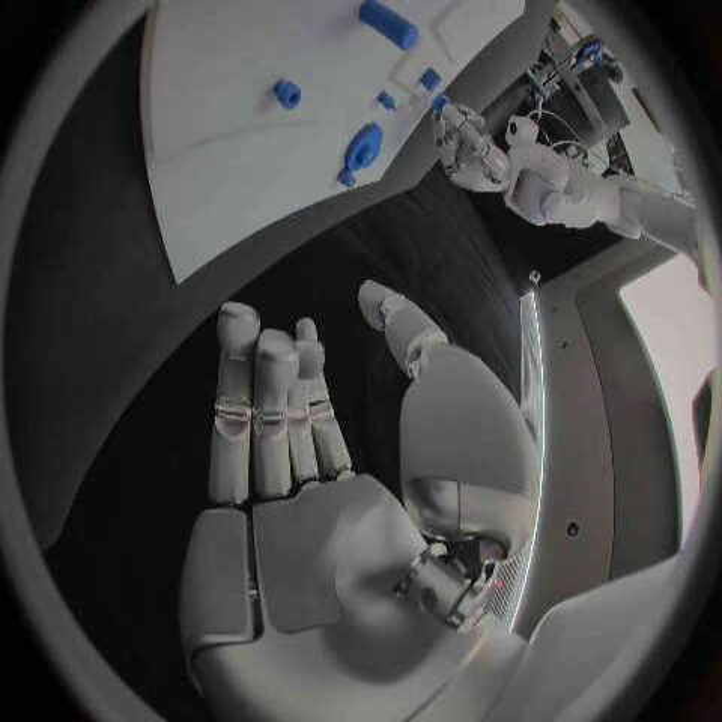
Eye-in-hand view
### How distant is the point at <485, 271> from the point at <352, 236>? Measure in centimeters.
153.5 cm

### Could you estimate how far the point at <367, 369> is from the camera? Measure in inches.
27.4 in

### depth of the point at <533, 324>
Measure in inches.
75.5 in

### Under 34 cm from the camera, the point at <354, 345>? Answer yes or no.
no

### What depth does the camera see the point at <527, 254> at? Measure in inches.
79.8 in

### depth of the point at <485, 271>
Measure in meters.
1.651 m

